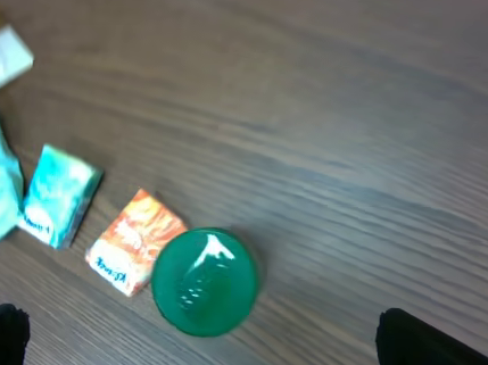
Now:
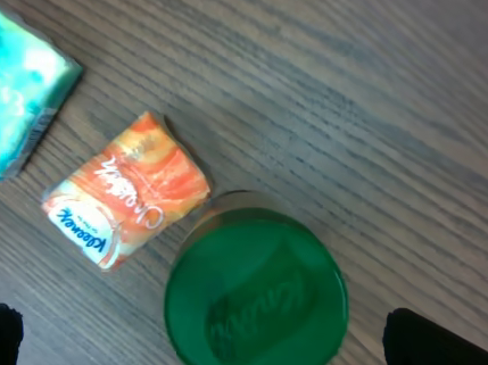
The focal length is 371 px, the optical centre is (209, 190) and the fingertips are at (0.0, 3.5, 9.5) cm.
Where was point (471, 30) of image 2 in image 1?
[336, 101]
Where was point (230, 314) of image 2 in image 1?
[188, 288]
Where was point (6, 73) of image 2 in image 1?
[59, 182]
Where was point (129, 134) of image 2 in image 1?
[132, 204]
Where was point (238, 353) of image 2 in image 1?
[198, 312]
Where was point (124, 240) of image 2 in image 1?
[137, 271]
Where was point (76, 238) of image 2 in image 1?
[108, 275]
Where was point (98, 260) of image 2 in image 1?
[123, 289]
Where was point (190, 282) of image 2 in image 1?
[164, 273]
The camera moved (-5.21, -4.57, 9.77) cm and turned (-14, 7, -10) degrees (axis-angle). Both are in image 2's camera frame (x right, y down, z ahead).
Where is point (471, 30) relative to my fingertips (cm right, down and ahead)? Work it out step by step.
Same point in image 1: (336, 101)
Lens distortion: small
Without the rotation = (336, 101) rotated by (14, -7, 10) degrees = (318, 25)
Parallax in x = 318 - 471 = -153 px
Pixels from centre = 318 - 209 = 109 px
Depth = (focal length · move right - pixels from centre · move ahead) / parallax = (371 · (-5.21) - 109 · 9.77) / (-153) = (-1932.91 - 1064.93) / (-153) = -2997.84 / (-153) = 19.6 cm
Right of the camera ≈ 14.1 cm
Down from the camera ≈ -8.6 cm
From the fingertips = (right, down, depth) - fingertips = (14.1, -8.6, 19.6) - (0.0, 3.5, 9.5) = (14.1, -12.1, 10.1) cm
Would the fingertips close on that exact spot? no
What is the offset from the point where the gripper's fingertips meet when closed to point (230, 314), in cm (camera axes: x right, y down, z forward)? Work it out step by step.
Same point in image 1: (188, 288)
Lens distortion: small
Without the rotation = (188, 288) rotated by (14, -7, 10) degrees = (135, 187)
Parallax in y = 187 - 314 = -127 px
Pixels from centre = 187 - 190 = -3 px
Depth = (focal length · move down - pixels from centre · move ahead) / parallax = (371 · (-4.57) - (-3) · 9.77) / (-127) = (-1695.47 - (-29.31)) / (-127) = -1666.16 / (-127) = 13.1 cm
Right of the camera = (x - centre x) · depth / focal length = (230 - 209) · 13.1 / 371 = 0.7 cm
Down from the camera = (y - centre y) · depth / focal length = (314 - 190) · 13.1 / 371 = 4.4 cm
From the fingertips = (right, down, depth) - fingertips = (0.7, 4.4, 13.1) - (0.0, 3.5, 9.5) = (0.7, 0.9, 3.6) cm
Would the fingertips close on that exact spot? no
